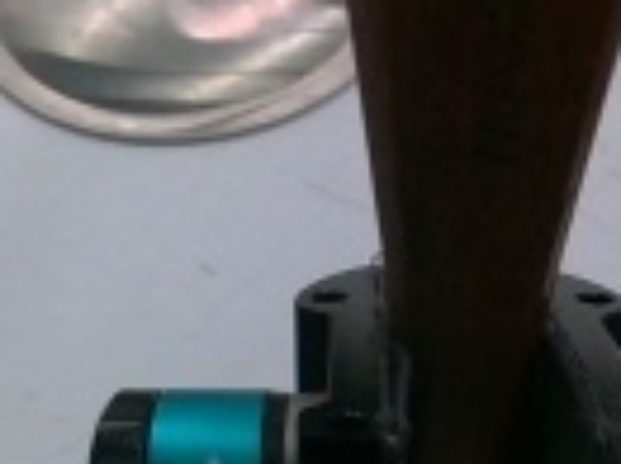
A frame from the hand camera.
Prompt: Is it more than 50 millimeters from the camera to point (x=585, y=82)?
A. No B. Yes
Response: B

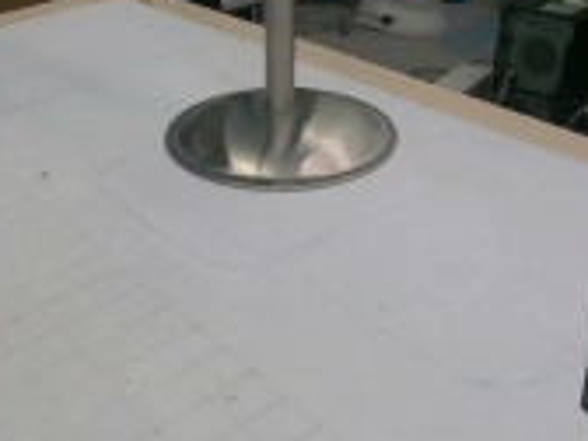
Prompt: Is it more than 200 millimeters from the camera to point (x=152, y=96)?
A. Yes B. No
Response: A

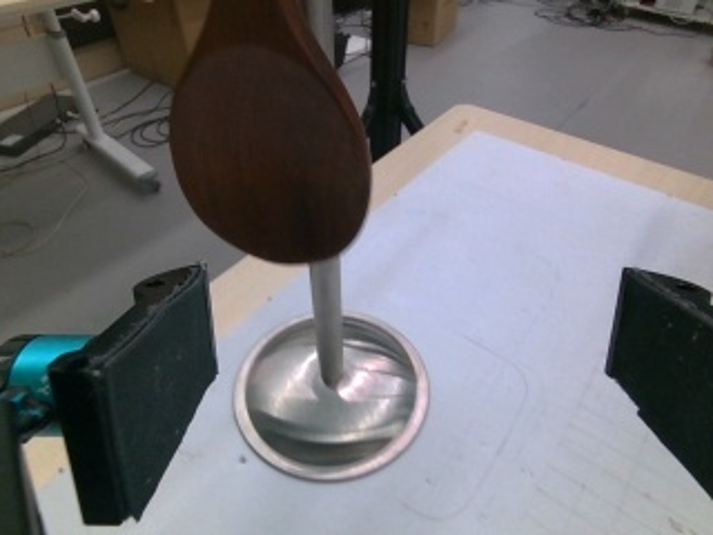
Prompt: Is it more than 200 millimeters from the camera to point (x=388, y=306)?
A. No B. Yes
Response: B

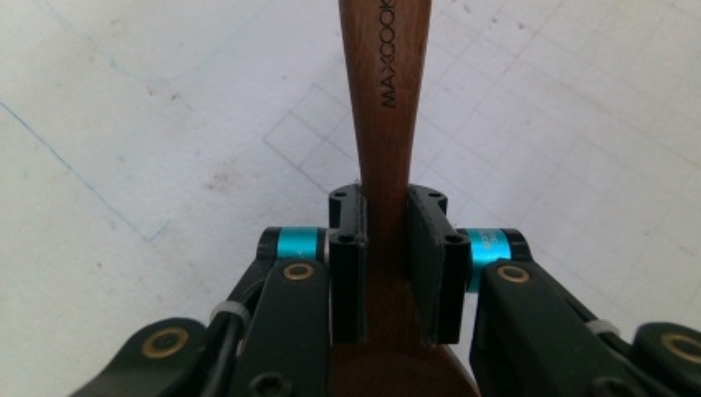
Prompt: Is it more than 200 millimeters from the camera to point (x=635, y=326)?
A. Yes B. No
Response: B

